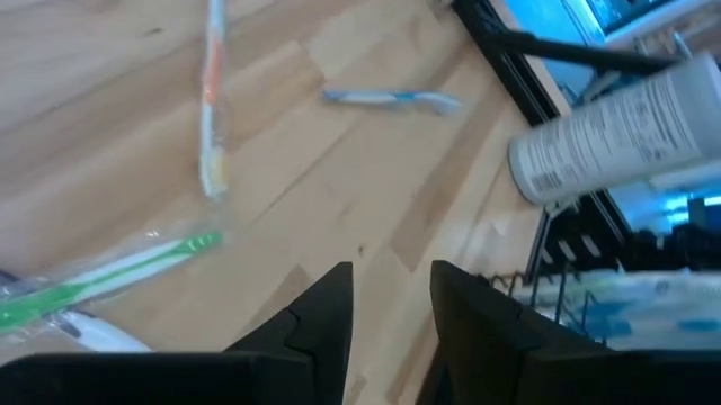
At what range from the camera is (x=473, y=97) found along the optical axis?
1.576ft

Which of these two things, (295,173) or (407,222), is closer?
(295,173)

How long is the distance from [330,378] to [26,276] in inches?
7.40

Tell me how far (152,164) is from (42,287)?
0.084 meters

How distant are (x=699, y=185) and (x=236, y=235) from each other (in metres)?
4.787

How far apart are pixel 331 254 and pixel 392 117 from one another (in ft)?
0.536

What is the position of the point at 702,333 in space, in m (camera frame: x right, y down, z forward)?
(0.202, 0.076, 0.215)

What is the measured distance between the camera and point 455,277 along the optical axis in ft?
0.297

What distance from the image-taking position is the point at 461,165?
422mm

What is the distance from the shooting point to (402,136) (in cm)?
37.1

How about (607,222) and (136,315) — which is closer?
(136,315)

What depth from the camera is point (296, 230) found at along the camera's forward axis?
269mm

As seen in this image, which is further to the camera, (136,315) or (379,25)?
(379,25)

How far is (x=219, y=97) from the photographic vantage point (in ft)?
0.847

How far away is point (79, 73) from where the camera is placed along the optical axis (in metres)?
0.209

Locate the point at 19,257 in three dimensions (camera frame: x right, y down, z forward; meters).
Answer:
(-0.165, 0.025, 0.173)

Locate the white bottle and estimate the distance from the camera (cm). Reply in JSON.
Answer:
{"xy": [614, 124], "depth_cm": 39.2}

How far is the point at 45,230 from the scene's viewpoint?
0.597ft
